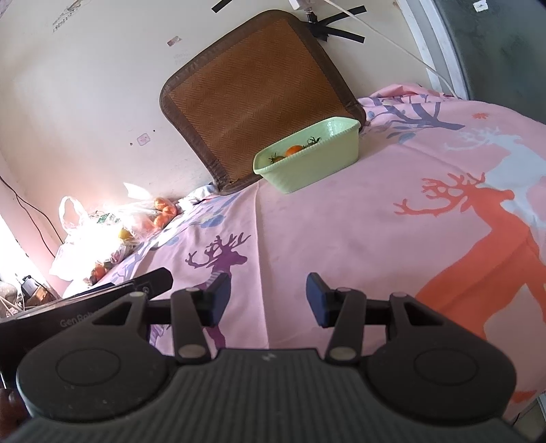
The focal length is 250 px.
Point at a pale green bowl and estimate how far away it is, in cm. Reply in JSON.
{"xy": [336, 151], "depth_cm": 32.5}
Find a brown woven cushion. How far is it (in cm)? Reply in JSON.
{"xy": [266, 82], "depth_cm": 49.4}
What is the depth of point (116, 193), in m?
0.625
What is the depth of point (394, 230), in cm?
19.8
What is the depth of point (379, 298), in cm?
15.6
